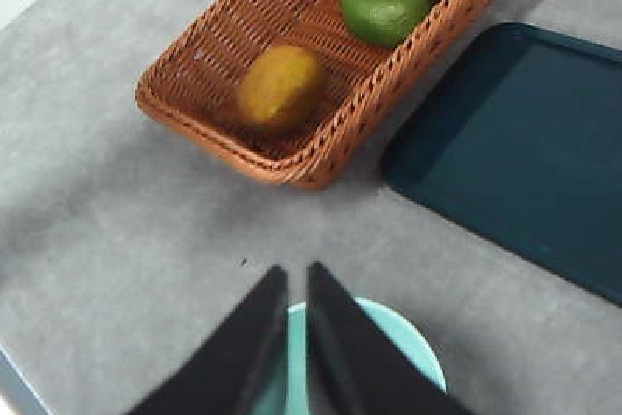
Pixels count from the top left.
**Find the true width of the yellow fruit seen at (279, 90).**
approximately 0.055 meters

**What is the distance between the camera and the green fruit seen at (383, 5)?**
approximately 0.500 meters

